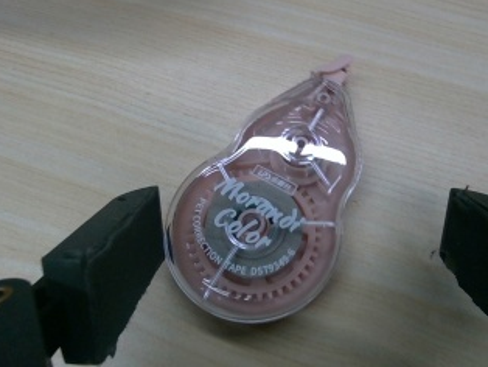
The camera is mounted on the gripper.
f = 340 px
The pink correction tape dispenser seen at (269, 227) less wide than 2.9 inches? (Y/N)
Y.

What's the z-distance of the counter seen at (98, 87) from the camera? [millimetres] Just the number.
133

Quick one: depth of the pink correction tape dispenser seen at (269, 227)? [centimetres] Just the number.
8.5

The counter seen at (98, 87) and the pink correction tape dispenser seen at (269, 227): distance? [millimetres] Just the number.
96

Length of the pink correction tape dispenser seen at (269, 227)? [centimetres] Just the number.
7.0

